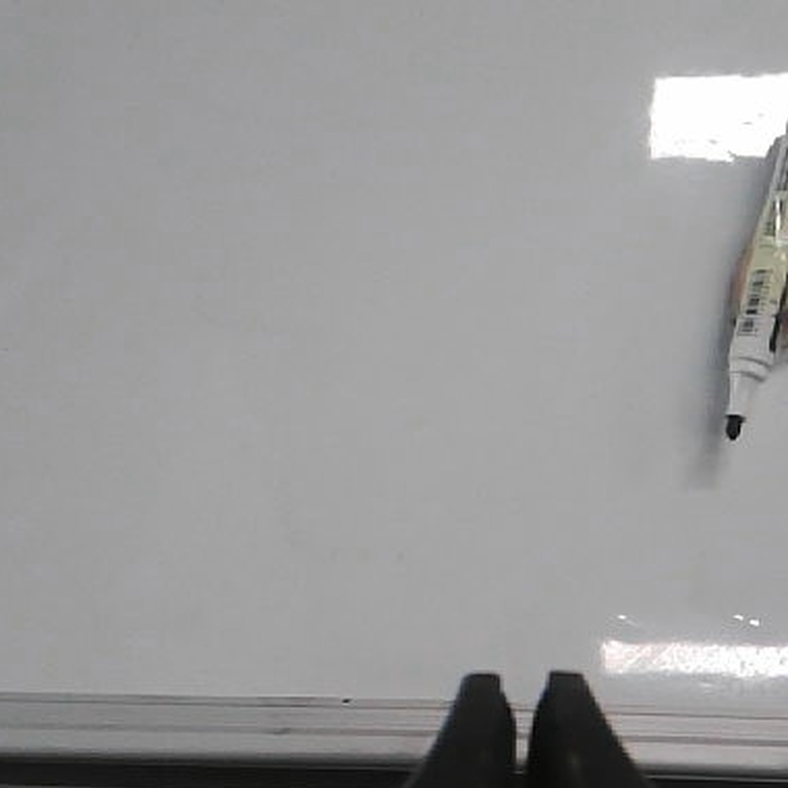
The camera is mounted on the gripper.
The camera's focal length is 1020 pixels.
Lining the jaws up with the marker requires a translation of 3 inches to the right and 0 inches up.
